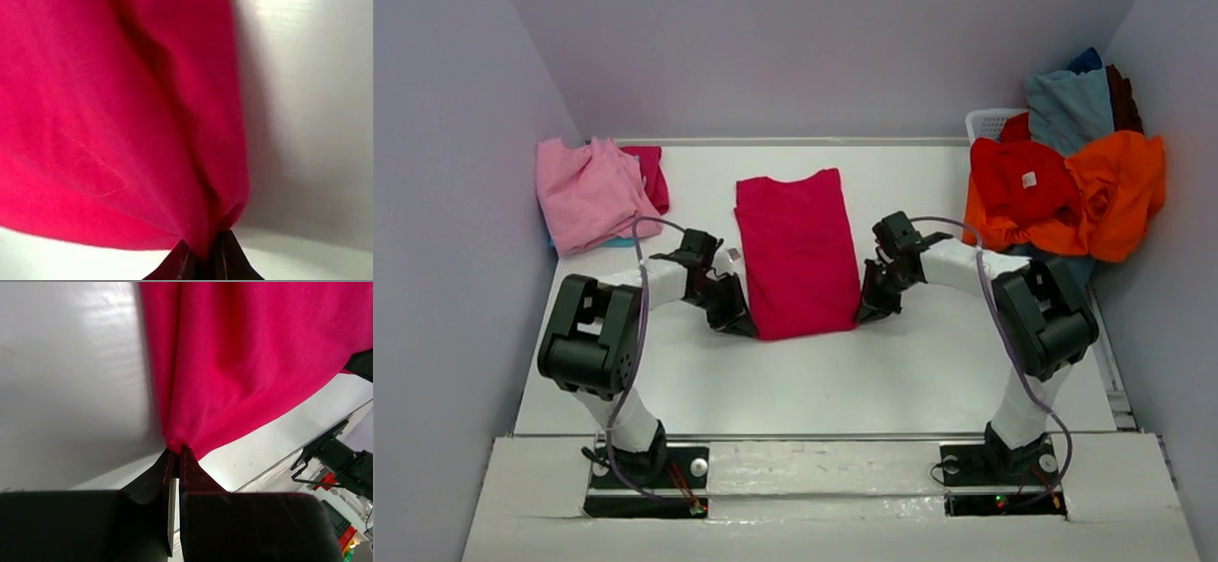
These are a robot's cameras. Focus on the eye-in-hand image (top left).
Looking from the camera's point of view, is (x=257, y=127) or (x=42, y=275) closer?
(x=257, y=127)

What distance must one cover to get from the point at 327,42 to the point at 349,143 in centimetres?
2.8

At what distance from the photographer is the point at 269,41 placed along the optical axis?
10.1 cm

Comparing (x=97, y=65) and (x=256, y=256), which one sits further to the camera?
(x=256, y=256)

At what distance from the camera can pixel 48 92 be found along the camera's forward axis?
146mm

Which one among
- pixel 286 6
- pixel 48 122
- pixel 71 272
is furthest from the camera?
pixel 71 272

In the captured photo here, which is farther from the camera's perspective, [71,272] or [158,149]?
[71,272]

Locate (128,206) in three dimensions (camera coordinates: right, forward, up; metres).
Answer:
(-0.020, 0.157, -0.024)

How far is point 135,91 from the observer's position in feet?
0.40

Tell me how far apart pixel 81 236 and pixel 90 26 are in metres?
0.11

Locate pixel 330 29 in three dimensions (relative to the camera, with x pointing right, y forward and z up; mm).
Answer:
(30, 92, 23)

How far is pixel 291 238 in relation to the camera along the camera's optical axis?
0.14 m

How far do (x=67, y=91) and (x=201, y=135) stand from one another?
0.05 meters

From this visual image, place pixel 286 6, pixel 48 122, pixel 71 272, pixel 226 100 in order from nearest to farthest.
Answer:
pixel 286 6 < pixel 226 100 < pixel 48 122 < pixel 71 272

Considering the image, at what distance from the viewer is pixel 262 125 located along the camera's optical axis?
0.12 meters

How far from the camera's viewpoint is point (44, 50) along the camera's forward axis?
132 mm

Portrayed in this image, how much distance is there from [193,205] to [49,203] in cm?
8.9

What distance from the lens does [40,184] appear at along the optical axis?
189 millimetres

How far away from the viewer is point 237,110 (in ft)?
0.38

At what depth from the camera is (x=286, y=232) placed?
143mm

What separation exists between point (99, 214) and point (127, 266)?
0.06 m

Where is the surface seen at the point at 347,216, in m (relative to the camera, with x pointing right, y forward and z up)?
(0.048, 0.124, -0.022)
